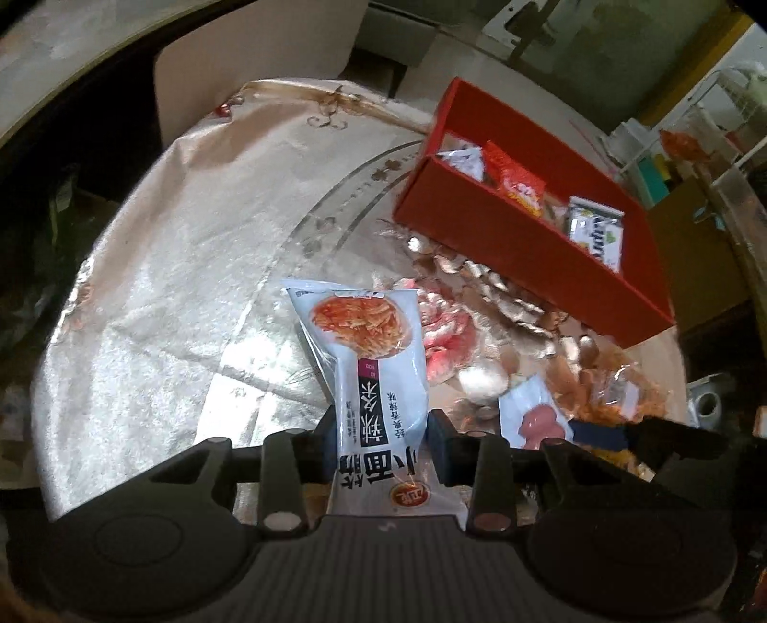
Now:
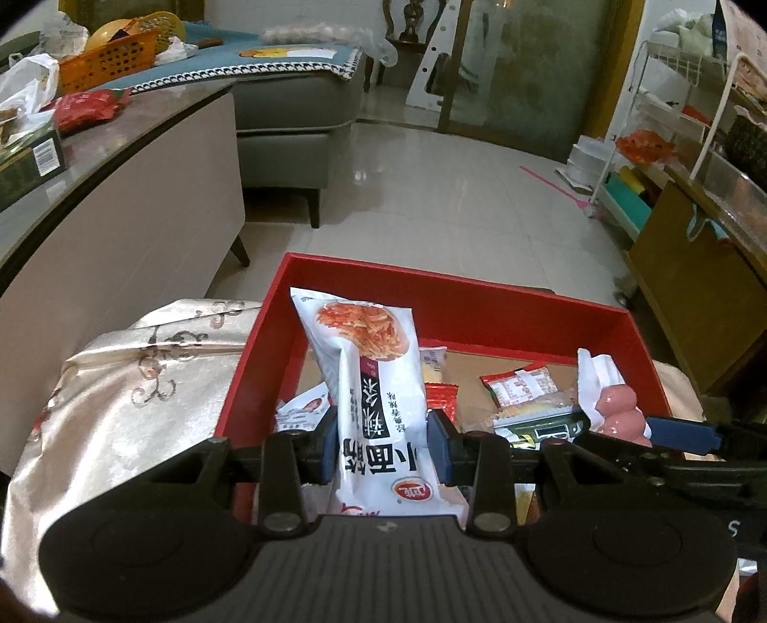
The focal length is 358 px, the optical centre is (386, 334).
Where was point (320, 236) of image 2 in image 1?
[394, 105]
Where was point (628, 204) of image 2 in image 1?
[652, 184]
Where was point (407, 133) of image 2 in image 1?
[476, 55]
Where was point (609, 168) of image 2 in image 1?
[646, 152]
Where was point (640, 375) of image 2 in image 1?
[642, 241]
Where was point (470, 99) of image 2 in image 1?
[545, 49]
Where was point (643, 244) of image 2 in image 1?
[654, 214]
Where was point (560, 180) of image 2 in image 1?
[599, 146]
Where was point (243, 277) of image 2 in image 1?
hidden
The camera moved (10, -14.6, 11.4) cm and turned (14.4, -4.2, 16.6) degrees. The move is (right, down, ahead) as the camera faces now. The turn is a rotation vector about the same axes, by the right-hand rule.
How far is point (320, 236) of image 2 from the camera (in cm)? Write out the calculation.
Same point in image 1: (394, 105)
Lens distortion: too large to triangulate
Depth ≈ 82.7 cm
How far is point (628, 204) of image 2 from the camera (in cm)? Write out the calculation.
Same point in image 1: (652, 184)
Lens distortion: too large to triangulate
Depth ≈ 87.3 cm
